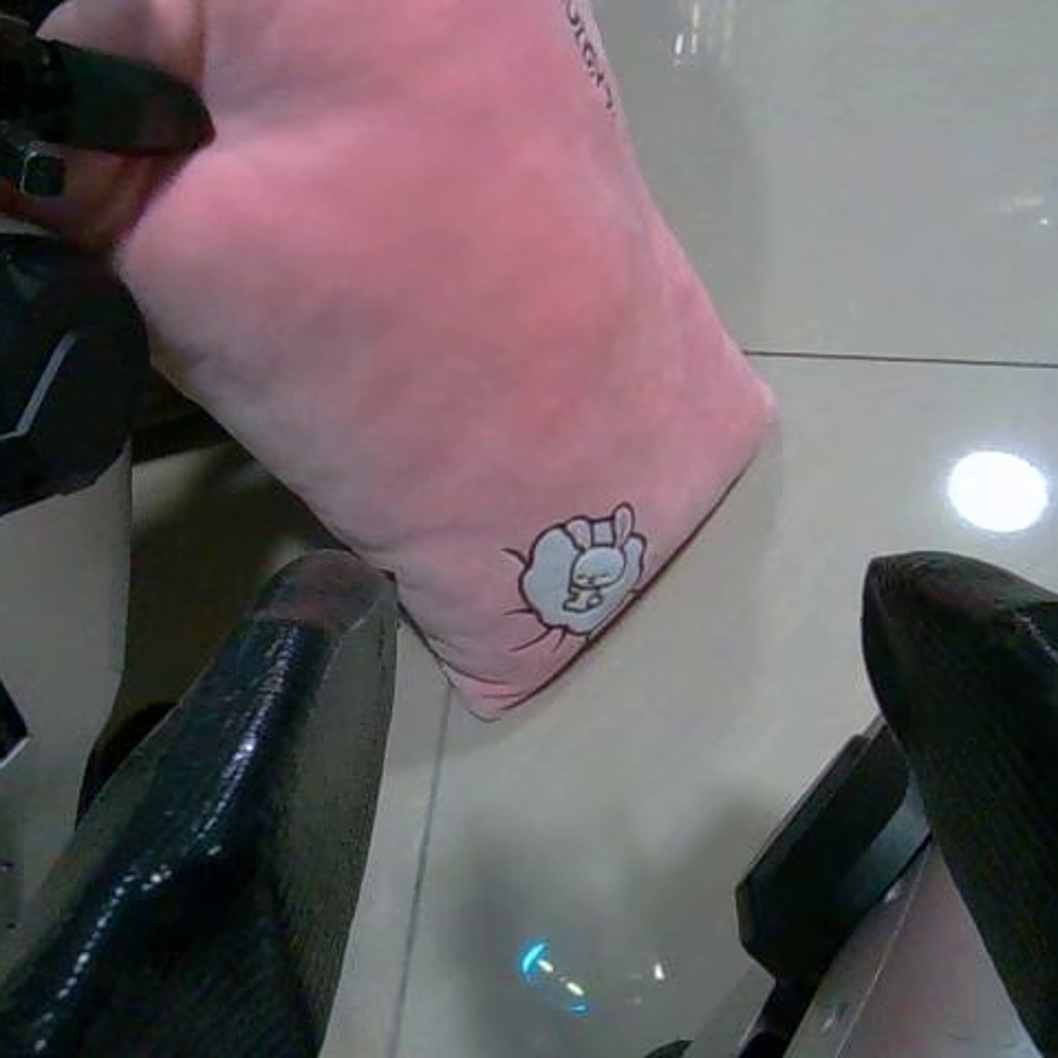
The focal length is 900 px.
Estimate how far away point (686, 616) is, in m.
0.508
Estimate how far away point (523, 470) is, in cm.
40.3
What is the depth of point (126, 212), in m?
0.294
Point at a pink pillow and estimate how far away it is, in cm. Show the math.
Pixel: (417, 276)
Endpoints: (221, 422), (608, 67)
Size in the image = √((608 - 221)² + (422 - 67)²) = 525 px
Real size ≈ 21.5 cm
Depth = focal length · real size / size in the image = 900 · 21.5 / 525 = 36.9 cm
